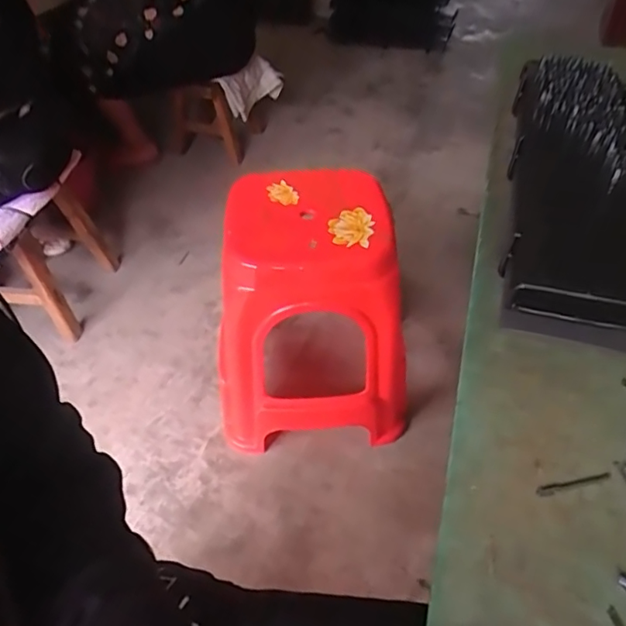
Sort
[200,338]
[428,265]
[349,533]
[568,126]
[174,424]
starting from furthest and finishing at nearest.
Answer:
[428,265] → [200,338] → [174,424] → [349,533] → [568,126]

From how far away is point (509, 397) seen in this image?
0.527 meters

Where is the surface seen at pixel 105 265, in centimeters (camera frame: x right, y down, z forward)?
(-61.8, -14.2, 161.1)

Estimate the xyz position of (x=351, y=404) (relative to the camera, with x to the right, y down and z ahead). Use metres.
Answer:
(0.075, 0.180, 1.060)

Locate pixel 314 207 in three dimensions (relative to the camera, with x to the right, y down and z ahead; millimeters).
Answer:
(4, -198, 1011)

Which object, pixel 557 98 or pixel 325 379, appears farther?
pixel 325 379

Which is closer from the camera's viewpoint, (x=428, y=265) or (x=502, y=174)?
(x=502, y=174)

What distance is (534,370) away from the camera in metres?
0.547

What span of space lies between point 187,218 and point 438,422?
1.000m

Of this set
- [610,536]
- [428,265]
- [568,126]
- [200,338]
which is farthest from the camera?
[428,265]

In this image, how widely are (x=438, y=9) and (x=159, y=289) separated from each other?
6.322 ft

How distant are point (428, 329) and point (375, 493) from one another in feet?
1.673

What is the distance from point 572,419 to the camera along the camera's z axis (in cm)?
51.0

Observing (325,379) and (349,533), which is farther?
(325,379)

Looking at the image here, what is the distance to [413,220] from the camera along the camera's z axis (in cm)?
170.6

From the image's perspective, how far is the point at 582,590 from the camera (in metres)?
0.403

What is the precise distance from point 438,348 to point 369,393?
372 millimetres

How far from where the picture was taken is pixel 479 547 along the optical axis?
42.8 centimetres

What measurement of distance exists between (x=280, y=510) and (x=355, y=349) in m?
0.409

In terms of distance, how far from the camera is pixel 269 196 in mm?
1047

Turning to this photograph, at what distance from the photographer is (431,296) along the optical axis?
155.0cm

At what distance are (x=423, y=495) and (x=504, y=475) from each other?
0.686 meters

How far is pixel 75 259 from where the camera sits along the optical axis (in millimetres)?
1629
